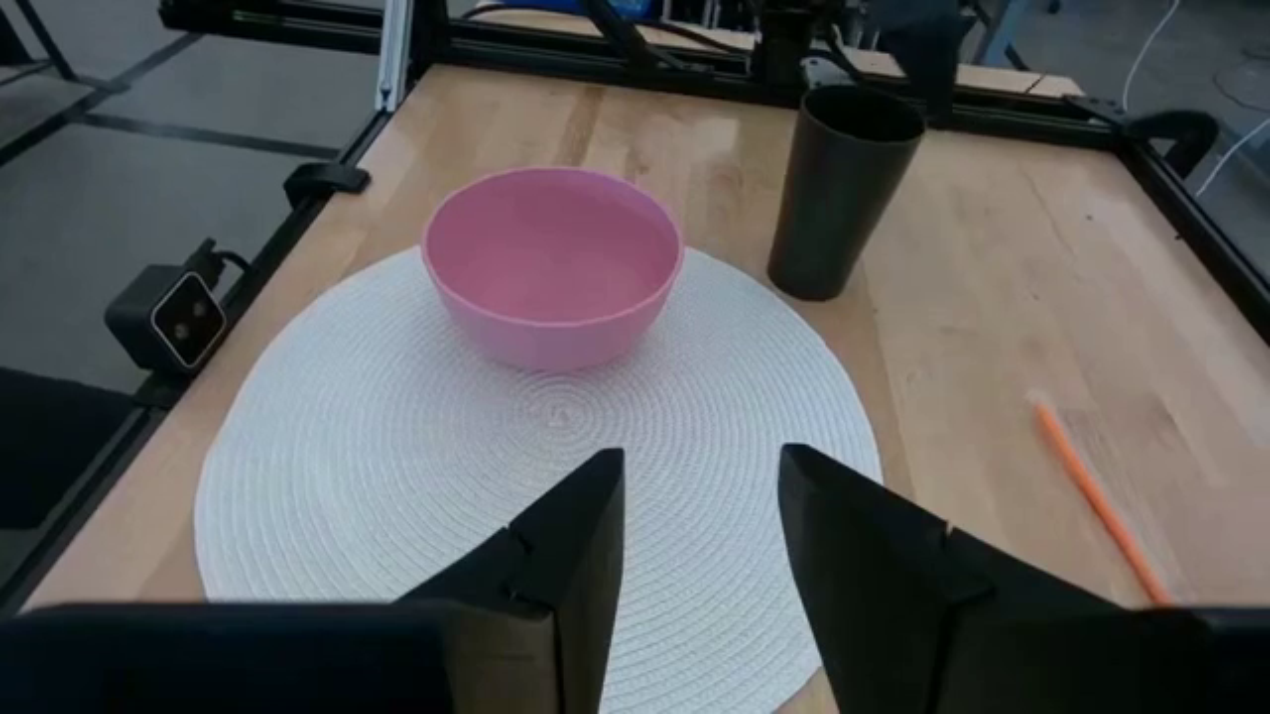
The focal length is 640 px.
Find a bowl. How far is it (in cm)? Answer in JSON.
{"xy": [556, 258], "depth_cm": 43.4}
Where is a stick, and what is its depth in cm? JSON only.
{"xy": [1092, 494], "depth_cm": 36.4}
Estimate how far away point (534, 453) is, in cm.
35.1
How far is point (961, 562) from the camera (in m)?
0.065
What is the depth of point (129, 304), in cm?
33.7
